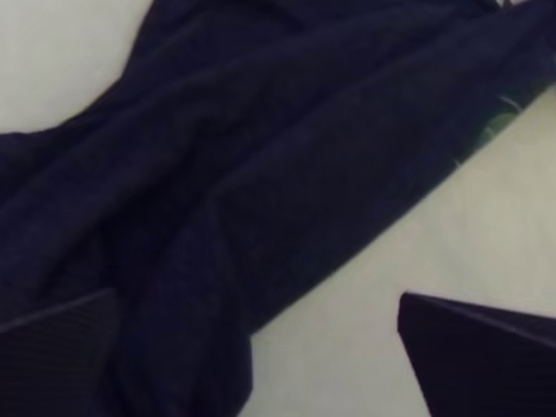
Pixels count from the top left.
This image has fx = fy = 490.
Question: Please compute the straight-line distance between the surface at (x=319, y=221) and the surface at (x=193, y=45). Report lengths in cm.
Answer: 12.3 cm.

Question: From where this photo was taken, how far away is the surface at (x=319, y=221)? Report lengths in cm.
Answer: 28.1 cm.

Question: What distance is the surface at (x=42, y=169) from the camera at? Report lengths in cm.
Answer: 21.8 cm.

